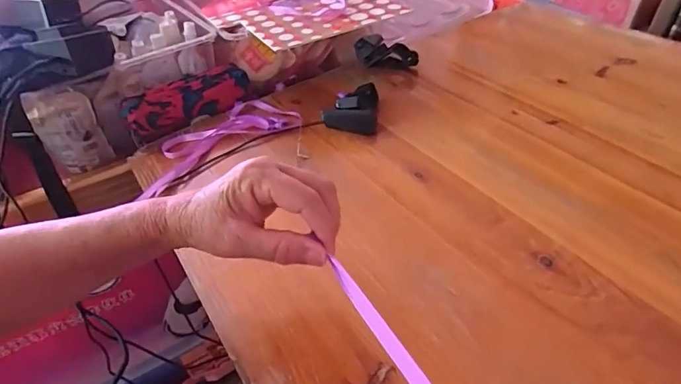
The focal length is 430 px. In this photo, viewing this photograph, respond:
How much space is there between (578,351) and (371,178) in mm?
263

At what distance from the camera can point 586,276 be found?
1.267 feet

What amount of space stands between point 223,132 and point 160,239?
302mm

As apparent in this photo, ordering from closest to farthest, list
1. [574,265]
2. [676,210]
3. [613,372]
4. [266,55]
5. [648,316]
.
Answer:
1. [613,372]
2. [648,316]
3. [574,265]
4. [676,210]
5. [266,55]

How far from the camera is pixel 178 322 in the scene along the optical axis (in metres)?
0.878

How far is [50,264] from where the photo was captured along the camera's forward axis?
0.309 metres

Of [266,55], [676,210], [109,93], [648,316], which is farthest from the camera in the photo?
[266,55]

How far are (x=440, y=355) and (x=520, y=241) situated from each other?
14.6cm

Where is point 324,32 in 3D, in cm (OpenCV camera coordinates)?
(-2.2, -22.2, 60.3)

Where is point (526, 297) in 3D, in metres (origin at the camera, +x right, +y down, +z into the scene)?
(0.161, 0.091, 0.374)

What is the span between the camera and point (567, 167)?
0.502m

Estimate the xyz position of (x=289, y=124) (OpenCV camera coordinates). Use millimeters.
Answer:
(-72, -95, 605)

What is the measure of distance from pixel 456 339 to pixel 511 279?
0.264 ft

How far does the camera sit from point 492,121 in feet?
1.916

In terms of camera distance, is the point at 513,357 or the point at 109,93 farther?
the point at 109,93

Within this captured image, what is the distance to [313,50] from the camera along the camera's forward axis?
0.700 meters

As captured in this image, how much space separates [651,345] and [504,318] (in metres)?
0.108

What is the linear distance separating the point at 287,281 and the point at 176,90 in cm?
33.9

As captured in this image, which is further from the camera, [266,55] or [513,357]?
[266,55]

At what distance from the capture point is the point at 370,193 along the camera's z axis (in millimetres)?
483

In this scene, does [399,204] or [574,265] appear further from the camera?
[399,204]

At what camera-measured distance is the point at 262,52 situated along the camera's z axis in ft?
2.336

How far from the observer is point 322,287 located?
0.405 meters
